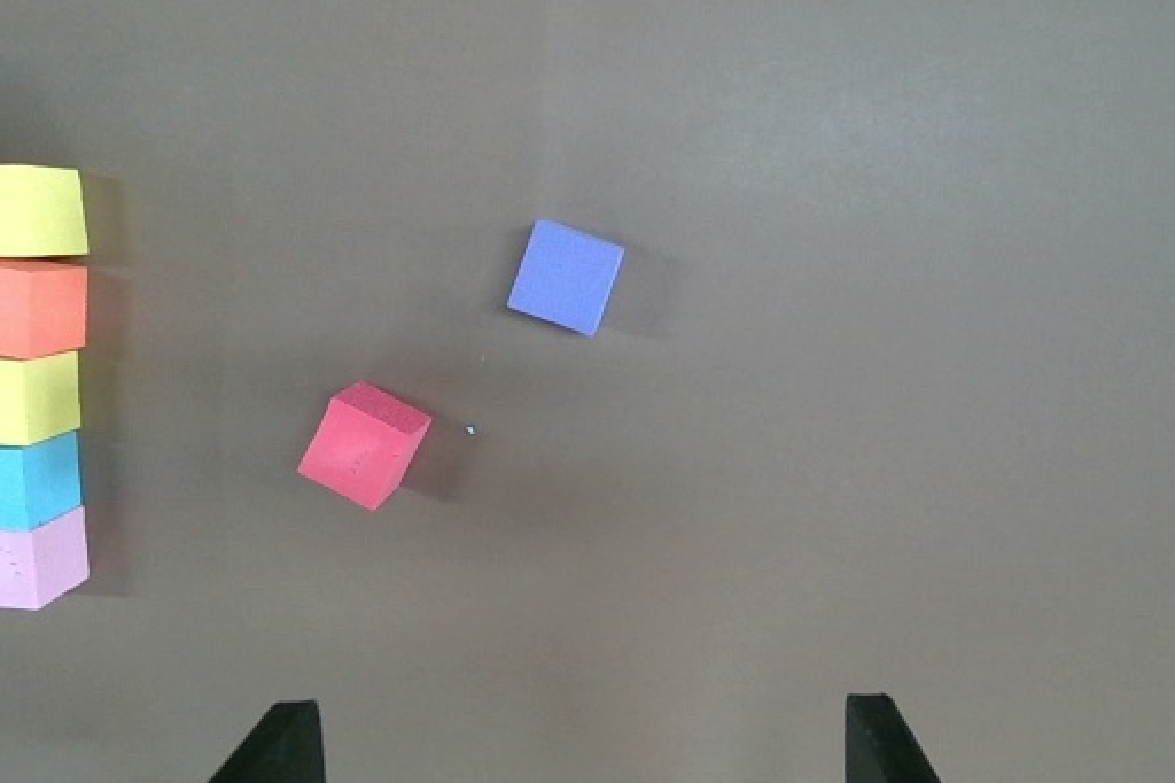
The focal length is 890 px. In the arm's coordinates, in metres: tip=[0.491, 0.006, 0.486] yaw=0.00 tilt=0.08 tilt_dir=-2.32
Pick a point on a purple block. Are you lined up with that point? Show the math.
Purple block: pixel (570, 269)
Going straight down, the gripper lands at: (657, 355)
Offset right in the picture ≈ -0.054 m
Offset up in the picture ≈ 0.065 m
Picture right, in the arm's axes = (cos(yaw), sin(yaw)) = (cos(0.00), sin(0.00)) = (1.000, 0.000)
Picture up, in the arm's axes = (-sin(yaw), cos(yaw)) = (0.000, 1.000)
Move = offset right × picture right + offset up × picture up = -0.054 × (1.000, 0.000) + 0.065 × (0.000, 1.000) = (-0.054, 0.065) m
New position = tip + move = (0.491, 0.006) + (-0.054, 0.065) = (0.437, 0.071) m
Distance to move = √((-0.054)² + 0.065²) = 0.085 m
Lined up (within 0.02 m)? 0.085 ≥ 0.02, so no
